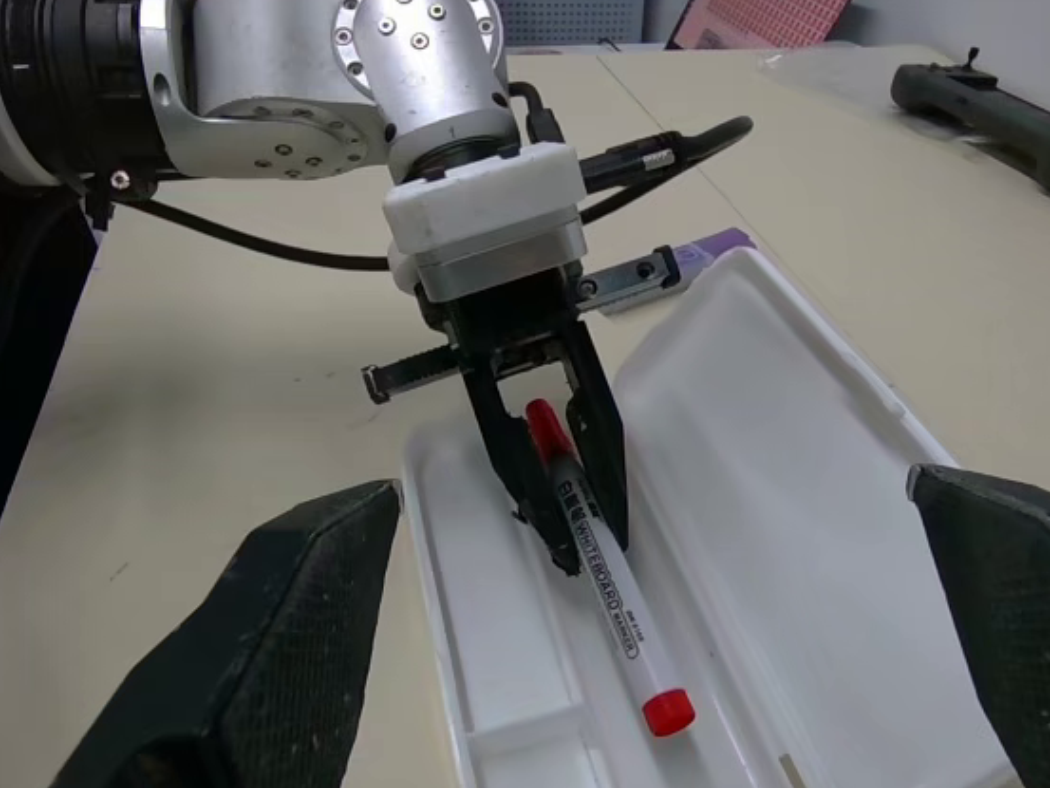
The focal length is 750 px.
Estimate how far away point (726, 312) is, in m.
0.287
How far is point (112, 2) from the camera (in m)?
0.231
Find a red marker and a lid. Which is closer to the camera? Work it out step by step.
Red marker: at (654, 680), depth ≈ 22.4 cm
Lid: at (771, 447), depth ≈ 25.2 cm
Compare the depths: 22.4 < 25.2
Answer: red marker
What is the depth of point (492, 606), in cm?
25.6
